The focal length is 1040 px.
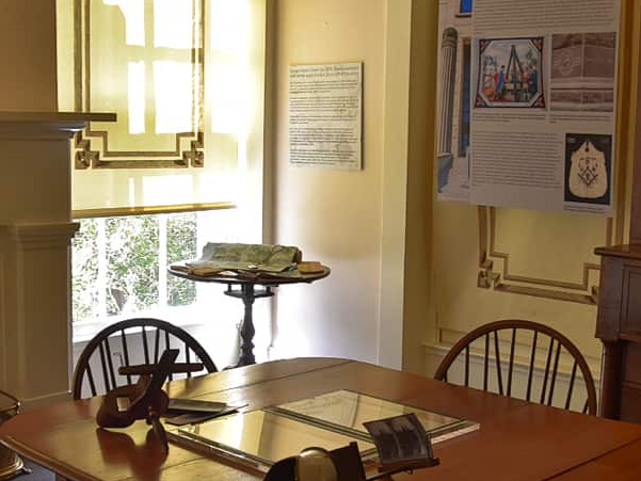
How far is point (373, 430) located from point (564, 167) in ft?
7.67

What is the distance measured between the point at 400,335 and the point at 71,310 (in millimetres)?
1438

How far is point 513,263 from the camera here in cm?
438

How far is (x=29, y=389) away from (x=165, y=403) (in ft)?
7.15

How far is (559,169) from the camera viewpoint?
4.04 meters

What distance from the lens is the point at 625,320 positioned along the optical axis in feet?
10.7

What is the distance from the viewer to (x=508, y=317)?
446 centimetres

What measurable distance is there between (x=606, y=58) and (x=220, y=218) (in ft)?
7.10

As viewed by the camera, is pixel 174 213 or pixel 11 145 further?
pixel 174 213

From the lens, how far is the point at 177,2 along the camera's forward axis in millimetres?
4893

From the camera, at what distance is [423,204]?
4.66m

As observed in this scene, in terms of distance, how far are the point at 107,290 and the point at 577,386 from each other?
2.19 meters

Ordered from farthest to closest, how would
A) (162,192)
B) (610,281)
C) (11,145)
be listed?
(162,192)
(11,145)
(610,281)

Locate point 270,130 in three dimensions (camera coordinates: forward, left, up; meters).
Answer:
(5.18, 0.25, 0.54)

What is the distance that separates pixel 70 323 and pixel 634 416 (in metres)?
2.35

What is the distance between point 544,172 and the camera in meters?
4.09

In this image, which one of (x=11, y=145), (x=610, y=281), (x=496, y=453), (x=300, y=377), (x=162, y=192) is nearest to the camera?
(x=496, y=453)

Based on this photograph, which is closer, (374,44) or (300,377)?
(300,377)

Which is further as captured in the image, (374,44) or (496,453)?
(374,44)

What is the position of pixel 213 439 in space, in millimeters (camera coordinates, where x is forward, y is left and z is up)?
(2098, 215, -404)

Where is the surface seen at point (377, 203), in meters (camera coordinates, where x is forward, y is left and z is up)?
(4.74, -0.26, 0.17)

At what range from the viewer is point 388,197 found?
15.2 feet

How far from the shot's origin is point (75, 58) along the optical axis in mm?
4528
